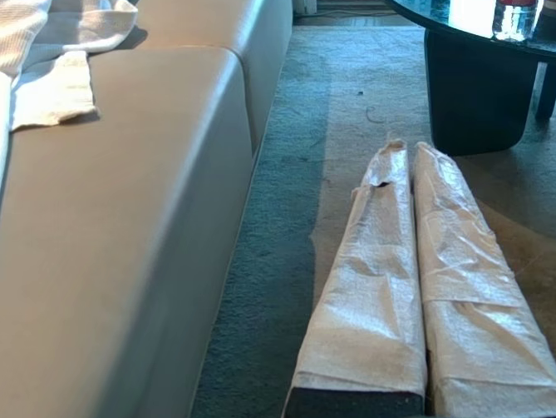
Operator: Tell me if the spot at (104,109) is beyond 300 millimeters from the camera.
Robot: Yes
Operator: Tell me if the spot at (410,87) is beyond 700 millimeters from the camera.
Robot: Yes
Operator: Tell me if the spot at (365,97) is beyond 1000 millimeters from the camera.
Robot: Yes
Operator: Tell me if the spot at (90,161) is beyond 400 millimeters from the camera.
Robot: Yes
